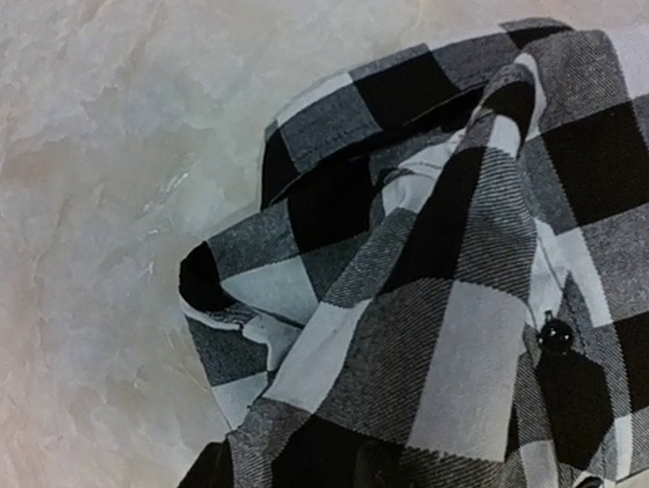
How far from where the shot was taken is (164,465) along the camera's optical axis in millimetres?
201

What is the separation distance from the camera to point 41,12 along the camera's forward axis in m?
0.233

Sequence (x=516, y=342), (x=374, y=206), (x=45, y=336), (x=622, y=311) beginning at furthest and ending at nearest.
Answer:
1. (x=45, y=336)
2. (x=374, y=206)
3. (x=622, y=311)
4. (x=516, y=342)

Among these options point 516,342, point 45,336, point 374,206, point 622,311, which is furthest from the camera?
point 45,336

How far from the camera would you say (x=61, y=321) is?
21.2 cm

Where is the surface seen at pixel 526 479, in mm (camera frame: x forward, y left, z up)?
(147, -76, -88)

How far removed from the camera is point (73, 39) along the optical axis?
228 millimetres

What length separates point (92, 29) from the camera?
227 millimetres

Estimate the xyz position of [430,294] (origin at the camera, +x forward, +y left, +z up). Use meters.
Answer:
(0.109, -0.025, -0.012)

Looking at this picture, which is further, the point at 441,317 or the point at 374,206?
the point at 374,206

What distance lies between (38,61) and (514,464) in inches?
12.64

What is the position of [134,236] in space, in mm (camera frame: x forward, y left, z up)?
(212, 92, 3)

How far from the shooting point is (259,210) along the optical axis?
0.193m

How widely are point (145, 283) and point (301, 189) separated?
9.0 centimetres

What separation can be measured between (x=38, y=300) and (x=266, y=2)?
0.201m

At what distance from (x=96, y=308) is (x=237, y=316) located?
85 millimetres

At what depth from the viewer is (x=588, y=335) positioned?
142 millimetres

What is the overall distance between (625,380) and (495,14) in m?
0.181

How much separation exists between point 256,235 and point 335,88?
72 millimetres

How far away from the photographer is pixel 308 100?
0.198m

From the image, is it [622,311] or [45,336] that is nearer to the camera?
[622,311]

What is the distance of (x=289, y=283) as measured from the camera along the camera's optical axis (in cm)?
18.9

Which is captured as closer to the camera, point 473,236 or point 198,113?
point 473,236
